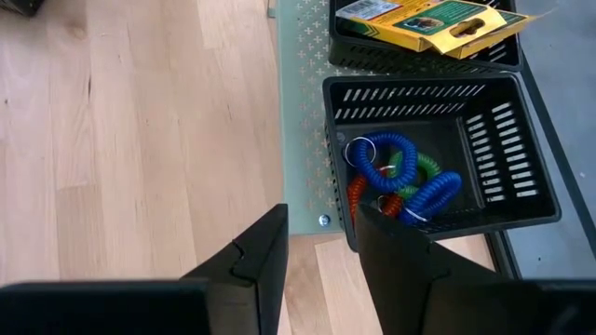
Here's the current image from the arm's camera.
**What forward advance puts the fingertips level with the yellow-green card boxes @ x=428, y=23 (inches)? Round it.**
6in.

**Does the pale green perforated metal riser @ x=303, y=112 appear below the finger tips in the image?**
No.

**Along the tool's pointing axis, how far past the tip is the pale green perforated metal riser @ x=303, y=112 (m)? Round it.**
0.15m.

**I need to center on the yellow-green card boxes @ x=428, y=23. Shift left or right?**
Right.

